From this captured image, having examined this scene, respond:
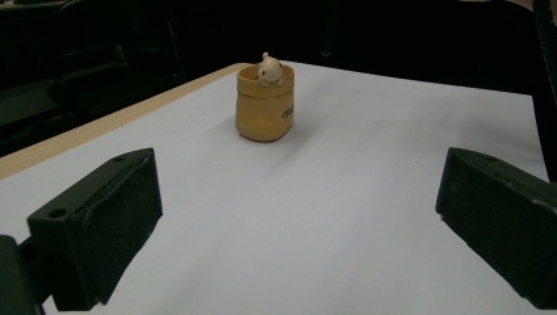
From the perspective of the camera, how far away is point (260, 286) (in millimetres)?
202

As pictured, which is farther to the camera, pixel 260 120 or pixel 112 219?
pixel 260 120

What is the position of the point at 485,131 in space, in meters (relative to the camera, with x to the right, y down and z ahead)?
(0.279, -0.035, 0.381)

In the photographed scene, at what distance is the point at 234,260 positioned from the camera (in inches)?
8.66

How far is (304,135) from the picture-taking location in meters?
0.377

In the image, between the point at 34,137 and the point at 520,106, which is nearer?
the point at 520,106

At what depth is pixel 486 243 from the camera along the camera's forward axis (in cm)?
6.6

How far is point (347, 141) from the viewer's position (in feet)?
1.198

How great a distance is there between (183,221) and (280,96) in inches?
6.95

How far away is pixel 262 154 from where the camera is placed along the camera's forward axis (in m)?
0.343

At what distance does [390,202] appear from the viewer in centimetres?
27.1

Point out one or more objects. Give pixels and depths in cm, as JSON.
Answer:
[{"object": "pot", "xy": [264, 104], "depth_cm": 33.6}]

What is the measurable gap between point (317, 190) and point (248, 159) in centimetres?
9.3

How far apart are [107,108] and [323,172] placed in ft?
3.495

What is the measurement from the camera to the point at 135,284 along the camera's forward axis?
204mm

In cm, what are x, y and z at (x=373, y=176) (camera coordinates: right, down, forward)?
(10.2, 2.0, 30.5)

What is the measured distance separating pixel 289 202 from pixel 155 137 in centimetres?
21.7

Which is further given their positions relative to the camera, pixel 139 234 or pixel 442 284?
pixel 442 284
